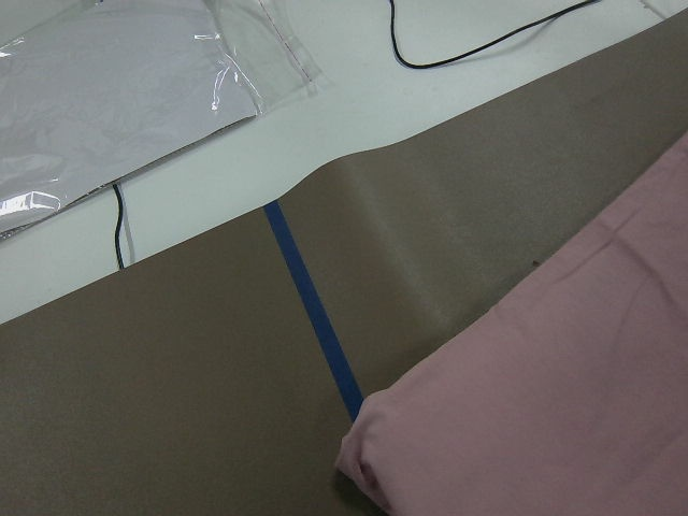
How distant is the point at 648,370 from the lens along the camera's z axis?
237 mm

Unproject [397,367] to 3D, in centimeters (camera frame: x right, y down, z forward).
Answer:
(2.7, 5.5, 26.1)

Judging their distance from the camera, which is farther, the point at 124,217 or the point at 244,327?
the point at 124,217

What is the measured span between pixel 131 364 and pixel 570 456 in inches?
9.31

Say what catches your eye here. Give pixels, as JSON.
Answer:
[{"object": "clear plastic bag", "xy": [117, 97]}]

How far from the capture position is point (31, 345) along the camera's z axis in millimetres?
310

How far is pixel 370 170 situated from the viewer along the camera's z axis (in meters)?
0.323

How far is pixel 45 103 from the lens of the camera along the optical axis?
57.6cm

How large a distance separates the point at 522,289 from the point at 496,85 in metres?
0.286

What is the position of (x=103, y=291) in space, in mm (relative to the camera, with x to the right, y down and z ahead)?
(-153, 20, 318)

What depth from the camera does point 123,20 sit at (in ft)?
2.012

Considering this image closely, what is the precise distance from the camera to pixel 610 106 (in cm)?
31.2

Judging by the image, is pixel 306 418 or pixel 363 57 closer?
pixel 306 418

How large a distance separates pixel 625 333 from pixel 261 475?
0.193 meters

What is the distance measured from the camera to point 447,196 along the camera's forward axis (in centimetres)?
30.4

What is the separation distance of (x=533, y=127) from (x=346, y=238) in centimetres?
13.8

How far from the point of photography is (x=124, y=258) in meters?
0.463

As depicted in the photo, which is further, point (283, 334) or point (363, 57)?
point (363, 57)
